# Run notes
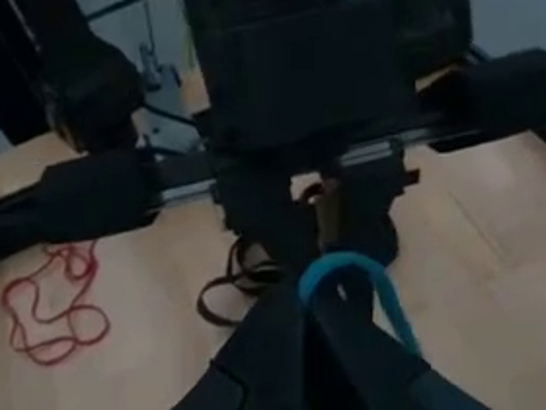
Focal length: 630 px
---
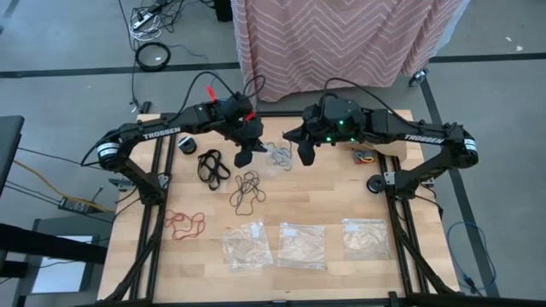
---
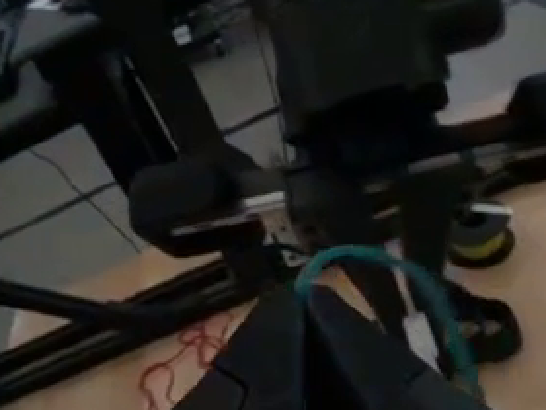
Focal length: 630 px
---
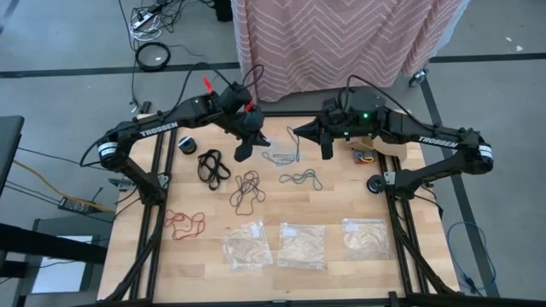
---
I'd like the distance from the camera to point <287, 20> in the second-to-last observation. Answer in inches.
7.8
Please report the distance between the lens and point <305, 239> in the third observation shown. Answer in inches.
10.0
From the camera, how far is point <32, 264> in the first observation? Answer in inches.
24.5
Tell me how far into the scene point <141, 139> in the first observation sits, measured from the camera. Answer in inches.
25.7
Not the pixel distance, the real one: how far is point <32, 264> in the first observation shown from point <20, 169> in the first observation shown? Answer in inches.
6.2
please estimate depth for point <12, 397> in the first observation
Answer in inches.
20.4
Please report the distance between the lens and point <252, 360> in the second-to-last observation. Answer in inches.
3.0
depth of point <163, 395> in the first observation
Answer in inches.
19.3
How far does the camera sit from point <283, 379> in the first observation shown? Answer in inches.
2.8
